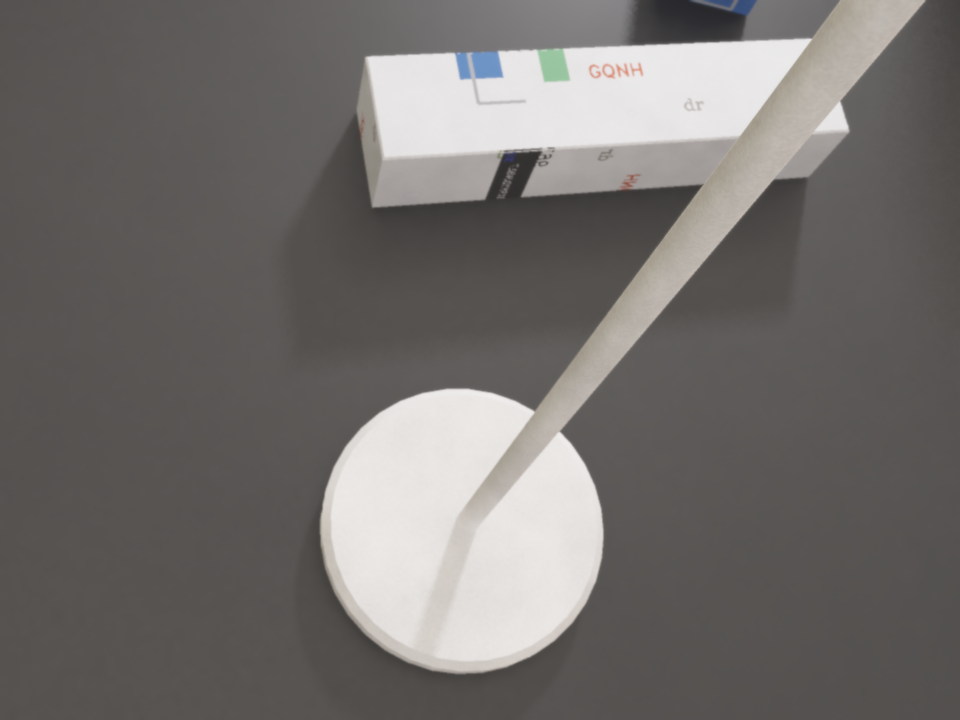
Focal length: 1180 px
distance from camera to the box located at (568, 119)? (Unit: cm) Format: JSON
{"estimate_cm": 45.5}
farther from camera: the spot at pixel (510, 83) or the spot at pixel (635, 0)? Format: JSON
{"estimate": "spot at pixel (635, 0)"}
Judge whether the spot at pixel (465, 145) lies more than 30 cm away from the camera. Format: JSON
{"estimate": true}
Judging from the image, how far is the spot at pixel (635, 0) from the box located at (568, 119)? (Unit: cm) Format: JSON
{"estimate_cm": 10.8}
